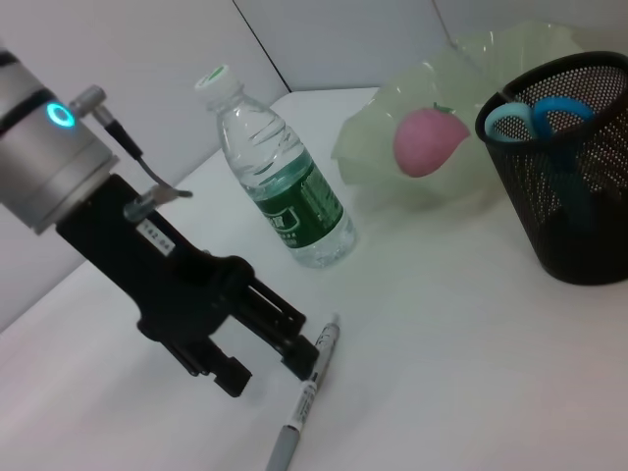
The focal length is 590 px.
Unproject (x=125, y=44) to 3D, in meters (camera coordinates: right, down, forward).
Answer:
(-0.271, -0.266, 0.829)

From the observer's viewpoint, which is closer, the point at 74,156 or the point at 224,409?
the point at 74,156

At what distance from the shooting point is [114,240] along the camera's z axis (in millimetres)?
319

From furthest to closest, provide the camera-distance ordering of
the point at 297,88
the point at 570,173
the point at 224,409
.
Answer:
the point at 297,88
the point at 224,409
the point at 570,173

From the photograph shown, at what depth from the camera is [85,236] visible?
319mm

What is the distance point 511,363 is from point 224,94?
268 millimetres

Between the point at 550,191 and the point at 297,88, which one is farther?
the point at 297,88

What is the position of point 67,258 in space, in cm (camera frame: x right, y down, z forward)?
(-36.0, 3.1, 85.0)

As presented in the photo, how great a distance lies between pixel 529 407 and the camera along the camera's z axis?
308 mm

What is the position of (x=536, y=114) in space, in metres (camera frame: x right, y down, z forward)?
(0.106, -0.060, 0.295)

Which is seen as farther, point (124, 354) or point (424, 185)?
point (124, 354)

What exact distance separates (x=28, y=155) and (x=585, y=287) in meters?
0.308

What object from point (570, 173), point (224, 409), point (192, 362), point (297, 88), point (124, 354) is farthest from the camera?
point (297, 88)

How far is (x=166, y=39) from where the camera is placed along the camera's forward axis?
0.858m

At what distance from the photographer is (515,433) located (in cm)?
30.1

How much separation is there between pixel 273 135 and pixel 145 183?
0.487m

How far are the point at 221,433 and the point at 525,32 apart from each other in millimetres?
412

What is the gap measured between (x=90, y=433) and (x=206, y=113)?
0.539m

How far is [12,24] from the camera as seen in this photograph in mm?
753

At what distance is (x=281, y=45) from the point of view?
89.0cm

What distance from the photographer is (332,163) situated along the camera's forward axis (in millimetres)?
672

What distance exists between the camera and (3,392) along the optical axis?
0.663 m

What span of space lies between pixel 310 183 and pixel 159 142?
0.485 m
